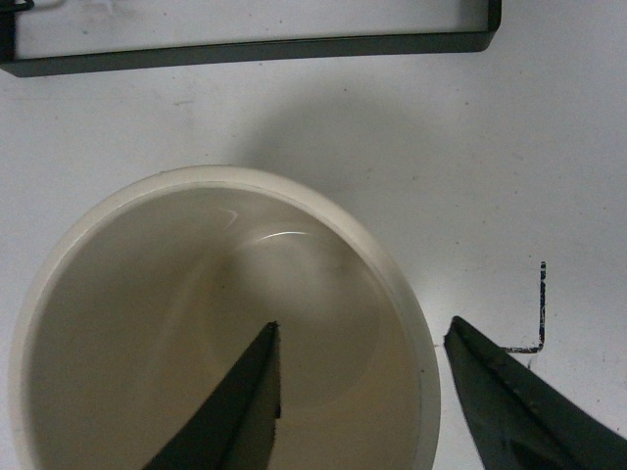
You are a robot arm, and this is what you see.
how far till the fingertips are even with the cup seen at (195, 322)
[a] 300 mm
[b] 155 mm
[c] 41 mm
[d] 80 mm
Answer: [c]
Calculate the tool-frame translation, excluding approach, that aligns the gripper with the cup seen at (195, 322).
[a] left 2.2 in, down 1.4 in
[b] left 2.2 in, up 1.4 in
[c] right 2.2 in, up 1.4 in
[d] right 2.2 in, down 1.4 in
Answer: [a]
